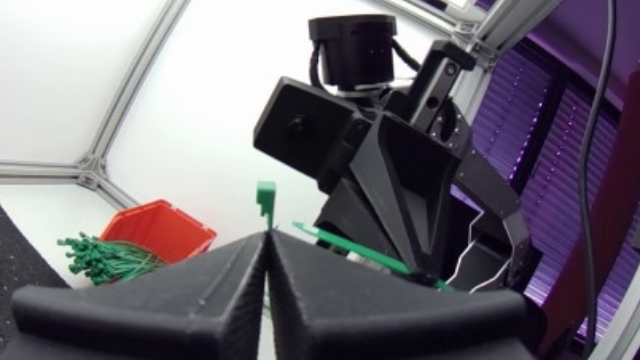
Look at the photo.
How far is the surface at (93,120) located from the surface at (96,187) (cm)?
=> 17.7 cm or so.
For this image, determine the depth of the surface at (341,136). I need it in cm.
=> Looks like 20.0 cm.
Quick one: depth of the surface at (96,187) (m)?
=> Depth: 0.810 m.
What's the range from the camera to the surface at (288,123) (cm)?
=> It's 20.0 cm away.
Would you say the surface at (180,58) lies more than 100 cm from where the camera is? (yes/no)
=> no
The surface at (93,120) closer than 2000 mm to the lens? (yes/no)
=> yes
